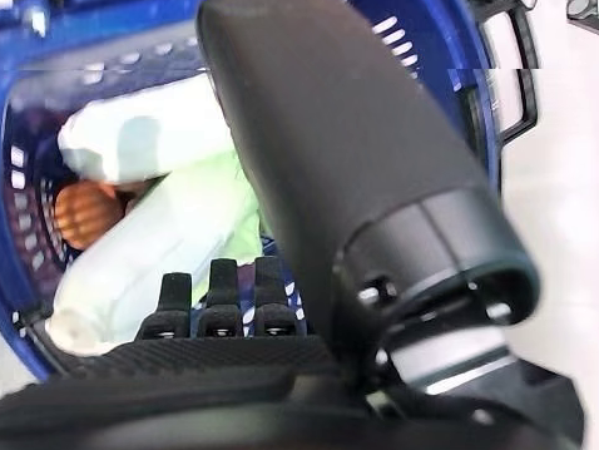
[request] Camera-to-point (x=104, y=198) range in centimeters?
[reply] By my estimate, point (x=104, y=198) is 40.0 centimetres from the camera.
[request] Between point (x=513, y=154) and point (x=1, y=34), which is at greater depth?
[reply] In this photo, of point (x=513, y=154) and point (x=1, y=34), the more distant one is point (x=513, y=154).
[request] What's the distance to point (x=93, y=35) from the camera position in centimeters?
[reply] Along the camera's viewing axis, point (x=93, y=35) is 22.8 centimetres out.
[request] Is point (x=439, y=3) less than 20 centimetres out from the lens? Write 1 for yes and 0 for no.
[reply] 0
[request] Point (x=475, y=133) or point (x=107, y=44): which one is nearer the camera?
[reply] Weighing point (x=475, y=133) against point (x=107, y=44) for camera distance, the nearer is point (x=107, y=44).
